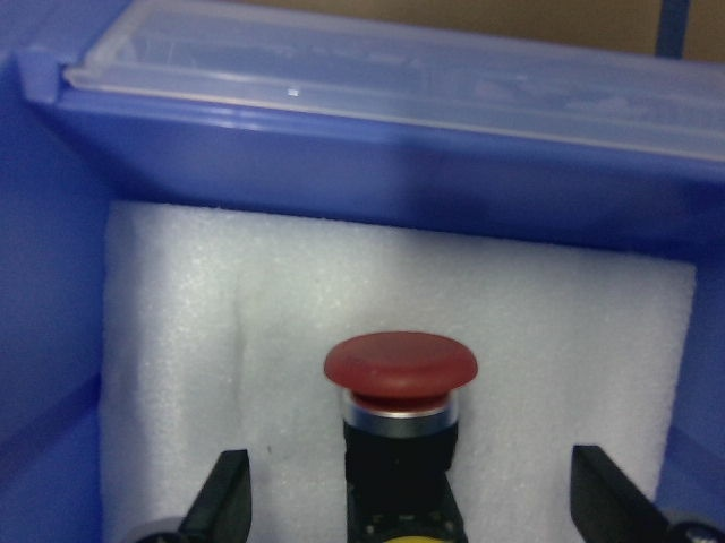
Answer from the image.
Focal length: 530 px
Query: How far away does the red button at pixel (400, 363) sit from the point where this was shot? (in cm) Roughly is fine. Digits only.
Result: 13
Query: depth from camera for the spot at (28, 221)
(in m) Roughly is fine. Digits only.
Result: 0.11
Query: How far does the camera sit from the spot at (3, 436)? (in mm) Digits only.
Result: 113
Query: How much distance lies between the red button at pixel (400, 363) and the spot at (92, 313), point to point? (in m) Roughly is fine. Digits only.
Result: 0.09
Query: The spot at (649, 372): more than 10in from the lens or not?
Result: No.
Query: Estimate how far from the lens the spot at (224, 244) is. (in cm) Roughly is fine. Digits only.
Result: 15
